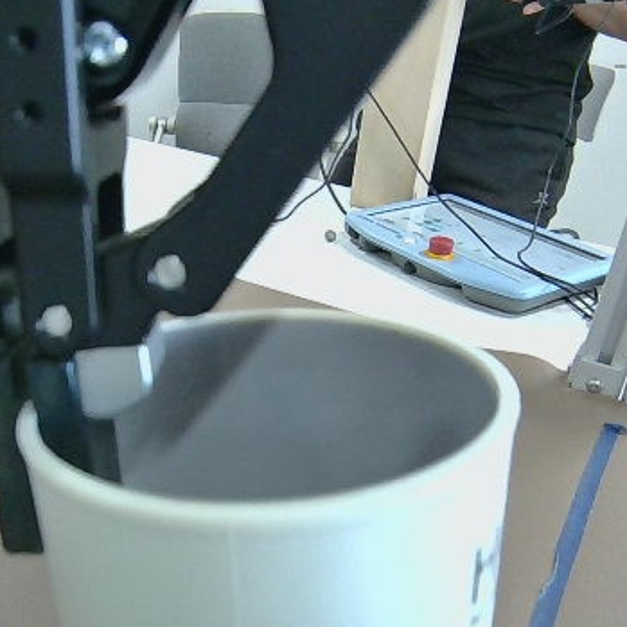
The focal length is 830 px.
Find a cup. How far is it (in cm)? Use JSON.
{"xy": [277, 591], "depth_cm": 10.0}
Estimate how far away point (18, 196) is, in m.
0.115
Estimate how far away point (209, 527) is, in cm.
9.6
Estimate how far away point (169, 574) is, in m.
0.102
